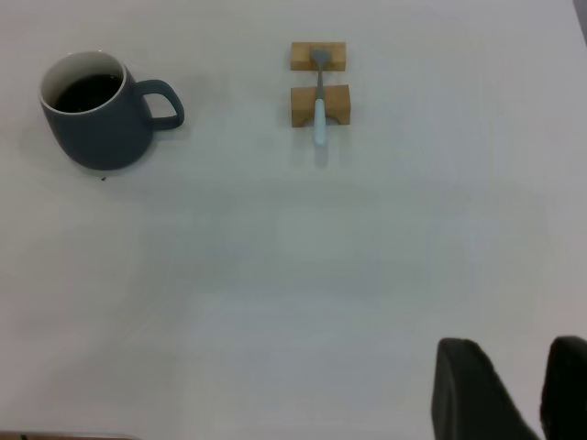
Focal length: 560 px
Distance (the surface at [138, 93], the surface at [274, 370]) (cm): 28.4
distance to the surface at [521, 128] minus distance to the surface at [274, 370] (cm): 11.4
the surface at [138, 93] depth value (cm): 52.6
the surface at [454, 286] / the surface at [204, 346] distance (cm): 22.5
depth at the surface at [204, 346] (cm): 47.8
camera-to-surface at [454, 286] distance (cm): 49.8
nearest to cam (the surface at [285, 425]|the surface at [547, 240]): surface at [285, 425]
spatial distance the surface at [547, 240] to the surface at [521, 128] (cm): 13.0
